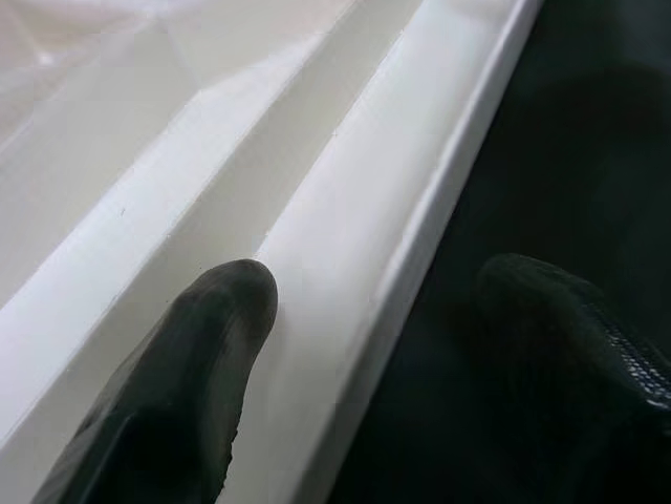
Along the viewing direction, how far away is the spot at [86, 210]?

191 millimetres

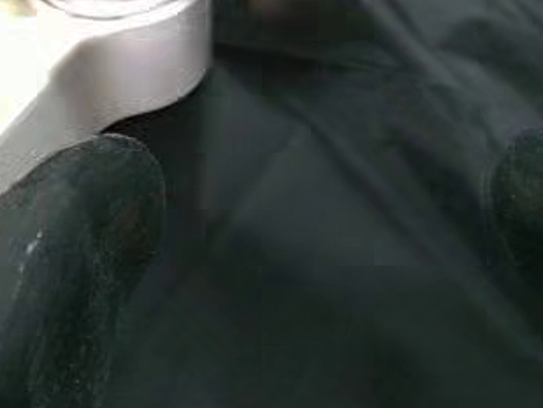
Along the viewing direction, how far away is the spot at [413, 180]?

189 millimetres

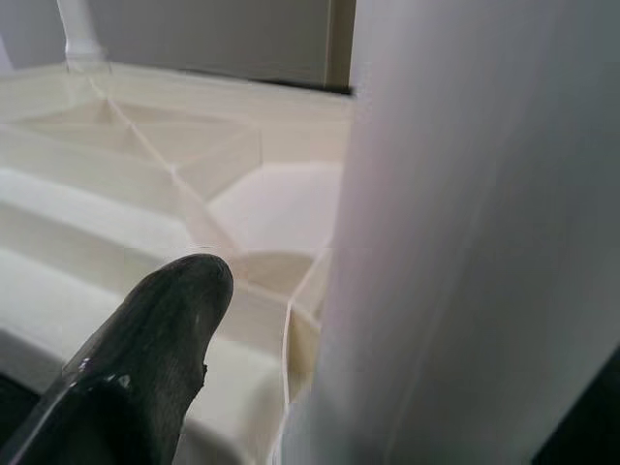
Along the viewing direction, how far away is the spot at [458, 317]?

42 millimetres

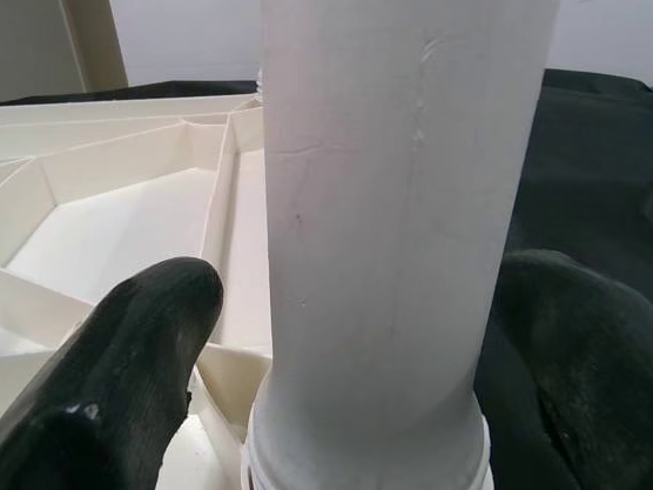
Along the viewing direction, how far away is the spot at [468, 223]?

61 millimetres

